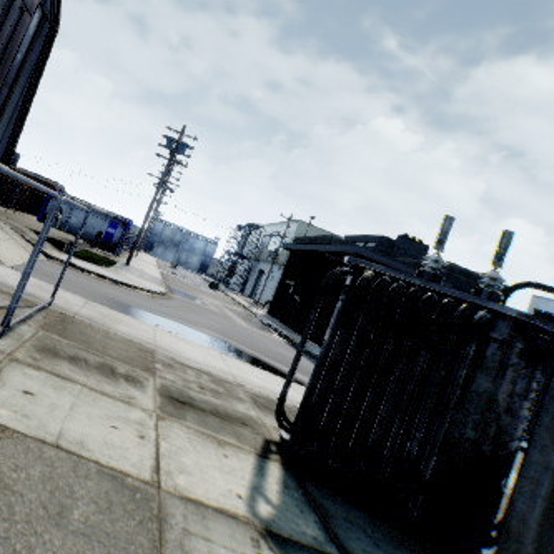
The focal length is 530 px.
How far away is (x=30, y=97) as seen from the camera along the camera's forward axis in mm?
27755

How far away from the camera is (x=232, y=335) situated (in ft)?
71.2

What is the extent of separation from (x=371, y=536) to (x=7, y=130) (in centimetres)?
2819

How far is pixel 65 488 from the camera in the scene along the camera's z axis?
4.25 m

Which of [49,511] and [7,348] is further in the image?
[7,348]

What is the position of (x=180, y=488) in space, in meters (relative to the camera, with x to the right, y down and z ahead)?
(-0.97, 1.97, 5.30)

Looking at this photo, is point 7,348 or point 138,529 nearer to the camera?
point 138,529

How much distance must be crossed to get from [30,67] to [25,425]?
89.8ft

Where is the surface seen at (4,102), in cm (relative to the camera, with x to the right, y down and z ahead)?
(-1404, -892, 2444)

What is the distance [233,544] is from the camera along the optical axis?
4.76 meters

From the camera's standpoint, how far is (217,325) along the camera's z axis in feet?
75.3

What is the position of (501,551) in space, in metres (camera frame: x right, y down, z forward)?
(1.74, 2.18, 5.13)

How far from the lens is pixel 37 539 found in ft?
11.5

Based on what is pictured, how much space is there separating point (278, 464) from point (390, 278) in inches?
115

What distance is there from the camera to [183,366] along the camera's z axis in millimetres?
10725

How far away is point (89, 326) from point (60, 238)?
15.5 m

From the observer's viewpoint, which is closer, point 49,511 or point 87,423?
point 49,511

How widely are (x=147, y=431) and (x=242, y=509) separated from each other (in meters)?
1.47

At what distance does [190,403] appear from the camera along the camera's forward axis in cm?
835

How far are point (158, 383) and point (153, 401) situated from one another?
108 cm

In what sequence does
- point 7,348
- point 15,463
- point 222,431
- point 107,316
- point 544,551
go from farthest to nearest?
point 107,316 > point 222,431 > point 7,348 > point 544,551 > point 15,463

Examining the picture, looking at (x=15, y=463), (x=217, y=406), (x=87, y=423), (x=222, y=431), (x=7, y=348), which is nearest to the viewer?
(x=15, y=463)

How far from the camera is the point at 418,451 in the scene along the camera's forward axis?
24.4ft
